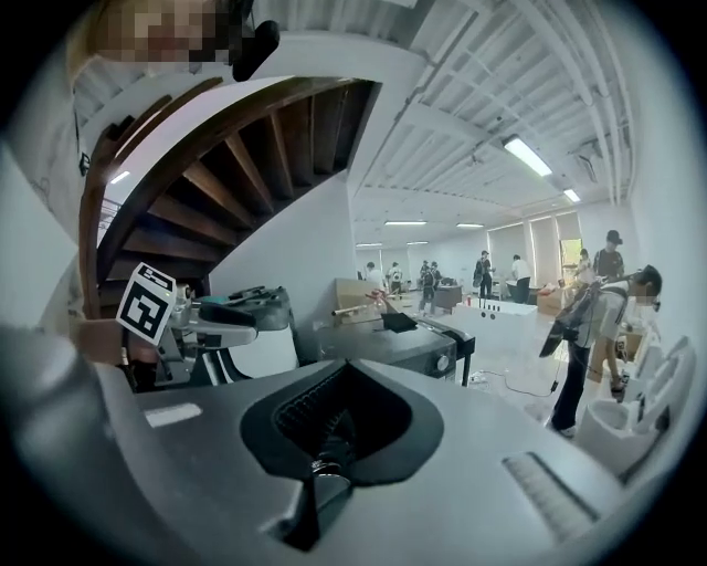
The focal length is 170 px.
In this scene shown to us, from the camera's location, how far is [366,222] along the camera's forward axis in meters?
4.30

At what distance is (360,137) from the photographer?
1.22 meters

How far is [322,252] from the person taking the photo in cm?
190.3

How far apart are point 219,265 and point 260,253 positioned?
0.51m

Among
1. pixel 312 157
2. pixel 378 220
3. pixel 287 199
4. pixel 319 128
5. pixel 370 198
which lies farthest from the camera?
pixel 378 220

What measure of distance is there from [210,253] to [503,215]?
20.864 feet

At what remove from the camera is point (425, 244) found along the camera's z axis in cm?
533.3

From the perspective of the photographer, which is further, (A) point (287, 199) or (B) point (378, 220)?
(B) point (378, 220)

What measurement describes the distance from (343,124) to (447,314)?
4587 mm

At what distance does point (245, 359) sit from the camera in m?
0.56

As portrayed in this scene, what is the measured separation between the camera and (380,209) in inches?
143.25

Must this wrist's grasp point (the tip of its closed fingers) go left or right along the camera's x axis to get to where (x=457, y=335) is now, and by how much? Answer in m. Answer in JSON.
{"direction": "right", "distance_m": 0.878}

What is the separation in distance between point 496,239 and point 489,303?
9.732 ft

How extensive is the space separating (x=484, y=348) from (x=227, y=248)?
394.0 cm

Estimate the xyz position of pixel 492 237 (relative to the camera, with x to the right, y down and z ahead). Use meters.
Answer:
(4.379, -1.284, 4.240)

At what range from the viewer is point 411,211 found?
148.26 inches

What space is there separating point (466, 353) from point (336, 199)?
2.06 metres

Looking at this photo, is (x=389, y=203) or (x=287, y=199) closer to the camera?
(x=287, y=199)

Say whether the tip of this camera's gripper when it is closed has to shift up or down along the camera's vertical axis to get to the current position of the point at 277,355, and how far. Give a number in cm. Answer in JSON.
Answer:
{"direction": "down", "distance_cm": 28.0}

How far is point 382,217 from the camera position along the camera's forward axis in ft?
13.35

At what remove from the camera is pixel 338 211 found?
1923 millimetres

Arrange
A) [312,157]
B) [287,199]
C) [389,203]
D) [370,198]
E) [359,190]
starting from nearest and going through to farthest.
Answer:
[312,157]
[287,199]
[359,190]
[370,198]
[389,203]

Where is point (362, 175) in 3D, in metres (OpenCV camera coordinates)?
(0.134, -1.251, 1.840)

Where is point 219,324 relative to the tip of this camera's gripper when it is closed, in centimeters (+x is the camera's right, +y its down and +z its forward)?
(-17.3, 1.0, 8.1)

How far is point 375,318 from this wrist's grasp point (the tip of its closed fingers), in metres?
1.07

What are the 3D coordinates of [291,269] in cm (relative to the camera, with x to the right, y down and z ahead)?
(-68.3, -10.2, 181.6)

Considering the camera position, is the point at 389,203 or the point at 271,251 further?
the point at 389,203
